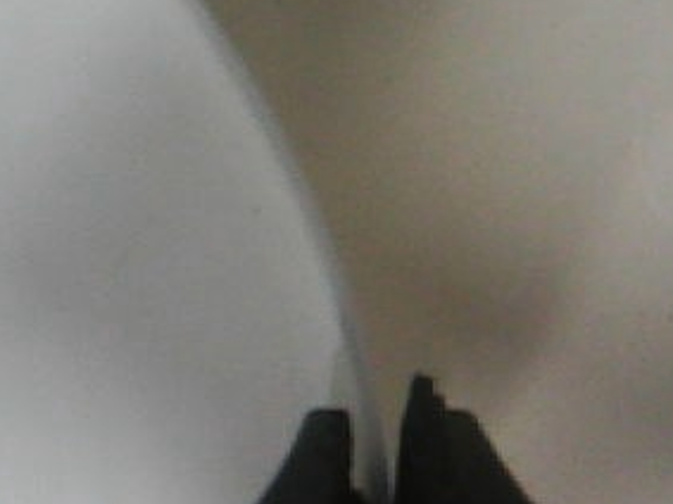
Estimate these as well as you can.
please estimate depth for the point at 362,86 15.1 centimeters
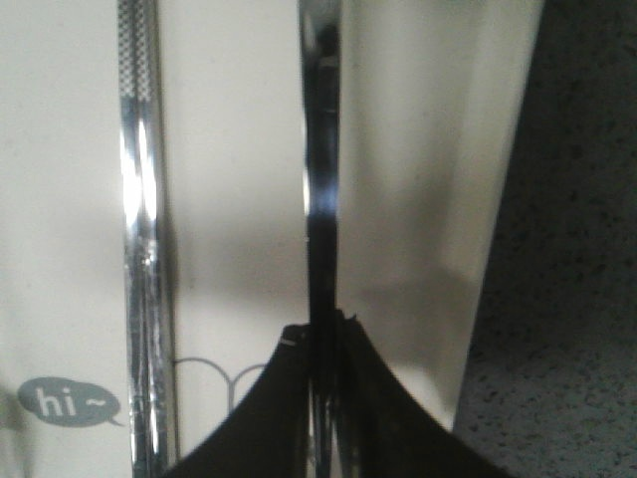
please estimate depth for the point at 294,288 13.7 centimeters
